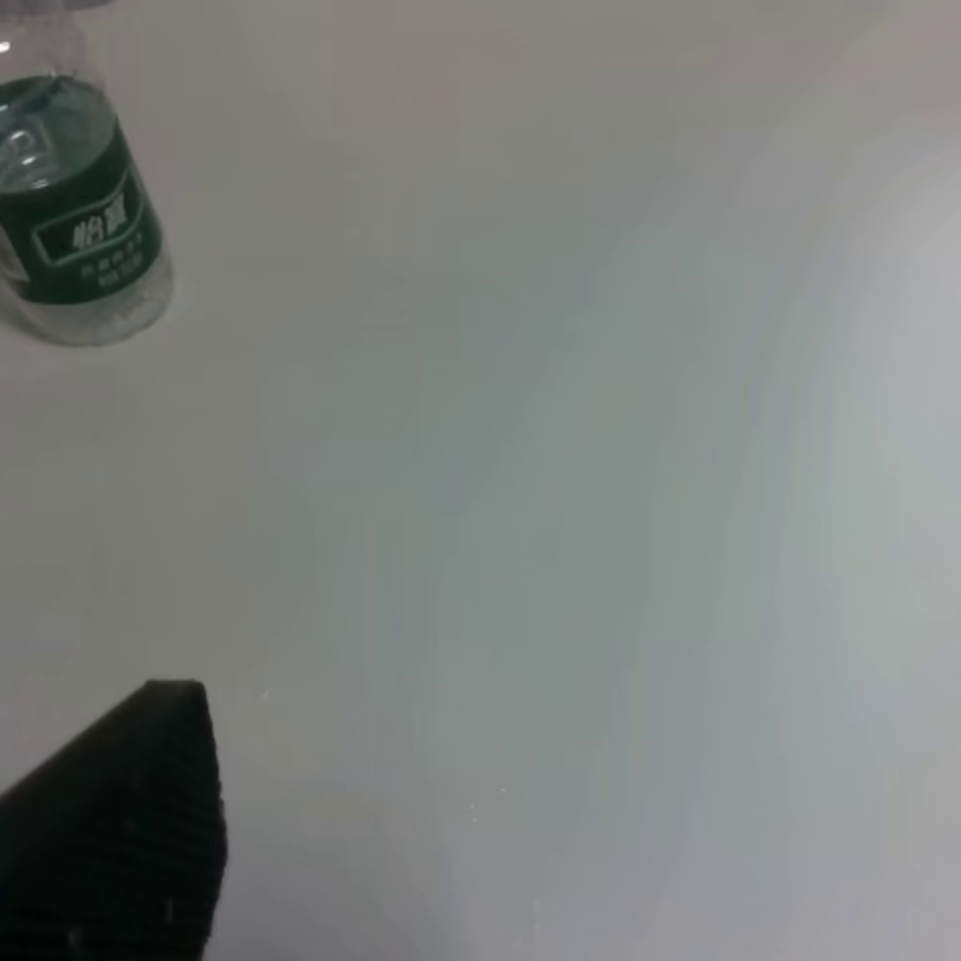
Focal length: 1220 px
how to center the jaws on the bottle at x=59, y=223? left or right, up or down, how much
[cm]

15.9cm to the left and 0.1cm up, then it's aligned.

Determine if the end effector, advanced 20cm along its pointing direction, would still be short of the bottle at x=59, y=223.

Yes.

